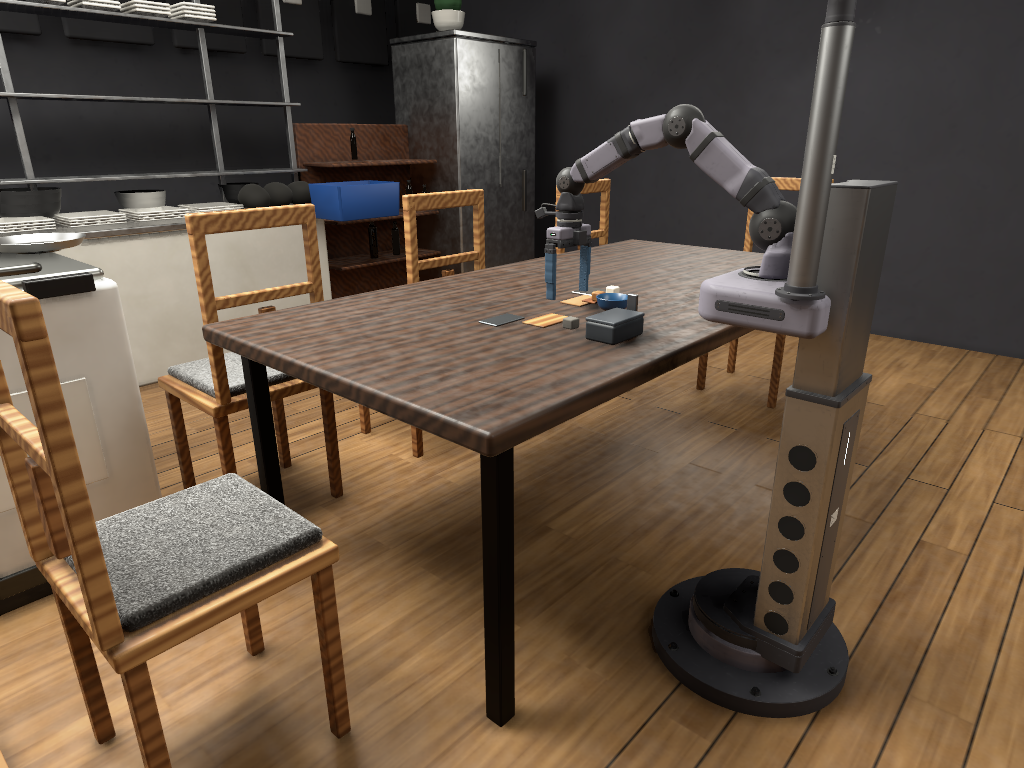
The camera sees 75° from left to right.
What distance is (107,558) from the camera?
4.103 ft

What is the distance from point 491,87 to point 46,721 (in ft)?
14.779

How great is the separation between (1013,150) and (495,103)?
127.51 inches

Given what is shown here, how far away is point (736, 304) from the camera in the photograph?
135.1 centimetres

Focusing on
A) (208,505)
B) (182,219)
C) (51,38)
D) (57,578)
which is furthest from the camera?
(51,38)

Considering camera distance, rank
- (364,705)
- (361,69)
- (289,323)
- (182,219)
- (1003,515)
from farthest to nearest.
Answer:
1. (361,69)
2. (182,219)
3. (1003,515)
4. (289,323)
5. (364,705)

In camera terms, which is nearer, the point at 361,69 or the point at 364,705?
the point at 364,705

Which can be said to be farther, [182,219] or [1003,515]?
[182,219]

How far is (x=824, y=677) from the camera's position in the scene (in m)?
1.598

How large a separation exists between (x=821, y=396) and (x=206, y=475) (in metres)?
2.284

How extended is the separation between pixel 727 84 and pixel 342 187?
9.267 feet

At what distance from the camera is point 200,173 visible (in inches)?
154.59

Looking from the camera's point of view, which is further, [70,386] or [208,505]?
[70,386]

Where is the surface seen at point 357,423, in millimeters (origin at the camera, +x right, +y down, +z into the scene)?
(-724, 185, 3150)

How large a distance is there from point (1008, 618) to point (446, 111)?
4.276 m

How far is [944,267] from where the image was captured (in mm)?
4151

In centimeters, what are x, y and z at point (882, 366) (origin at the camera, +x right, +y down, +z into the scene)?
(214.4, -10.1, 389.0)

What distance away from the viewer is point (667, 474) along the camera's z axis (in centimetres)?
265.9

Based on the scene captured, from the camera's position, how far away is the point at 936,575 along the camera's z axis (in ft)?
6.695

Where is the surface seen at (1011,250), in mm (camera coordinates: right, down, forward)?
(2903, -776, 3906)

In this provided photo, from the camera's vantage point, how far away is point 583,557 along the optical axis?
2.137 meters

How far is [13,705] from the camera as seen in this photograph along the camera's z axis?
158.9 centimetres

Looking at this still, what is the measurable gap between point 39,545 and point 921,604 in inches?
86.16
